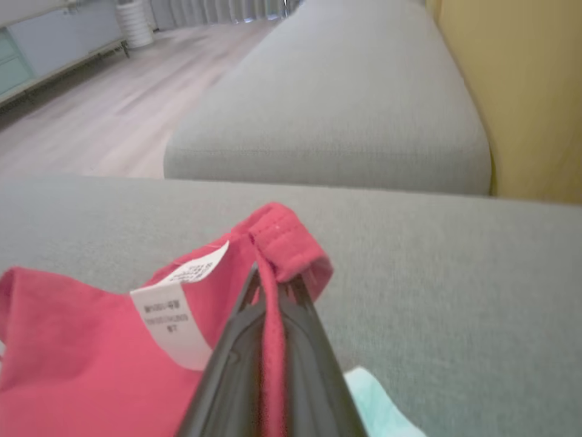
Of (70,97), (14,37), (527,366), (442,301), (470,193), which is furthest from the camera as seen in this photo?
(70,97)

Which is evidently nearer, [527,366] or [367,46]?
[527,366]

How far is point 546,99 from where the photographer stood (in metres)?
0.38

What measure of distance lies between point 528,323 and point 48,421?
0.27 metres

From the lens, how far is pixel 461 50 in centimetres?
74.6

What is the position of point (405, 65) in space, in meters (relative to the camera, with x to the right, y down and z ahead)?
(0.225, -0.303, 0.628)

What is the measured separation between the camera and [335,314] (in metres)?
0.20

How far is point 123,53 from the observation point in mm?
2874

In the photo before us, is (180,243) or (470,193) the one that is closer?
(180,243)

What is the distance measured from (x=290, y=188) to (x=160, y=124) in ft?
4.50

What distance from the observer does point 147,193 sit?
0.35 meters

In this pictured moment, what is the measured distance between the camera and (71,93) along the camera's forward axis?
2.12 m

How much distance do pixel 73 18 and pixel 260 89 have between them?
8.112 feet

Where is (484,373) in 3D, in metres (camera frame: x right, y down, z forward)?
(0.109, 0.087, 0.166)

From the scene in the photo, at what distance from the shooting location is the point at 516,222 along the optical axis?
0.27 m

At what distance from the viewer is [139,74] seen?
2237mm

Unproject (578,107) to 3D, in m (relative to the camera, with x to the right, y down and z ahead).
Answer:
(0.309, -0.119, 0.337)

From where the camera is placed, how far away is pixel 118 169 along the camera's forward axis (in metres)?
1.19

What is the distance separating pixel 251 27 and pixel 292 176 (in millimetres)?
3147

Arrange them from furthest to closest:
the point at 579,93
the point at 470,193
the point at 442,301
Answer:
the point at 470,193, the point at 579,93, the point at 442,301

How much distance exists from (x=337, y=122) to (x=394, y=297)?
1.132 ft

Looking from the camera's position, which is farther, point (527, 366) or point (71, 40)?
point (71, 40)

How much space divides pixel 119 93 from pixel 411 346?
2.31m
